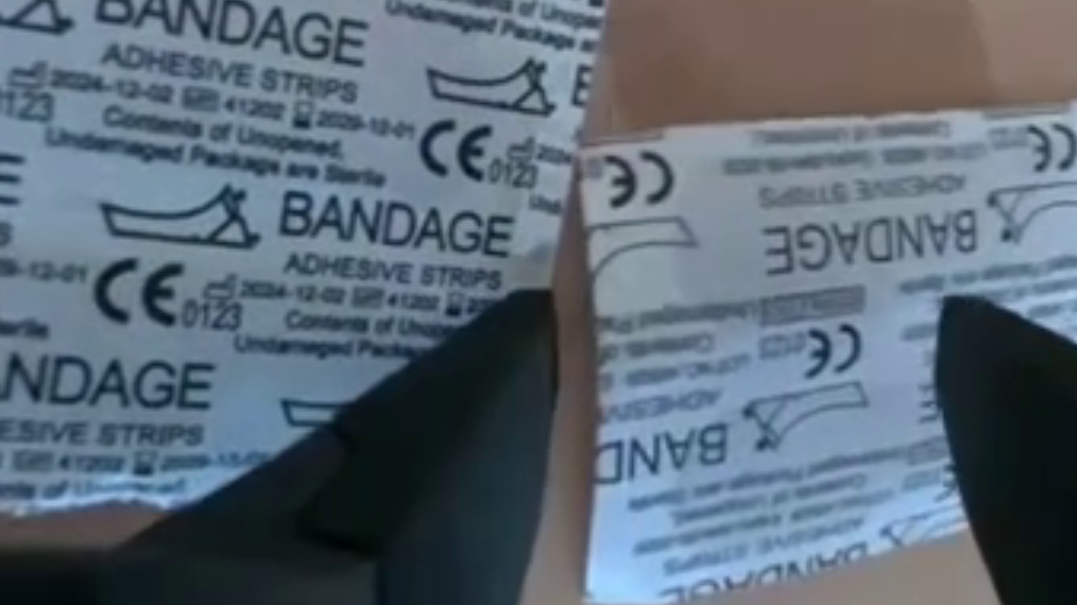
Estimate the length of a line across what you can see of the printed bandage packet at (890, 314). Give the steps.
Actual span ≈ 5.3 cm
Edge pixels: (877, 118), (906, 547)
Span in pixels = √((906 − 877)² + (547 − 118)²) = 430 px
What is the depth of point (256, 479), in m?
0.07
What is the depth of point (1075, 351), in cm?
9.1
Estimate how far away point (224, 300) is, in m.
0.10
